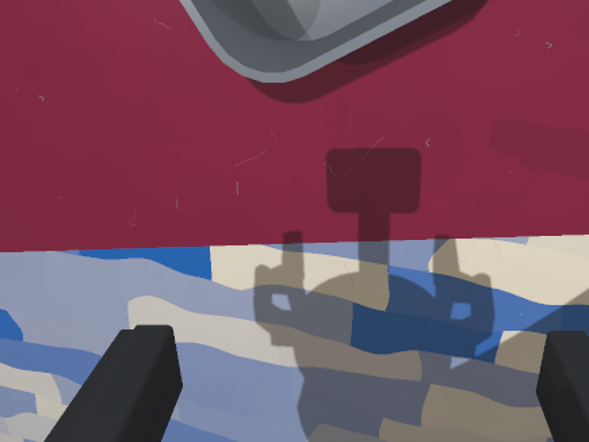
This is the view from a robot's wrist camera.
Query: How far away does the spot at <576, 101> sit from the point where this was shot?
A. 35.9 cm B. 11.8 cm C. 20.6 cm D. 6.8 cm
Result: C. 20.6 cm
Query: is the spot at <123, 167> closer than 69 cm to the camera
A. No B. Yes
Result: B. Yes
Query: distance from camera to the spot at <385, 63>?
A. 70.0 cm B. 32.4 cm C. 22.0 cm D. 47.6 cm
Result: C. 22.0 cm
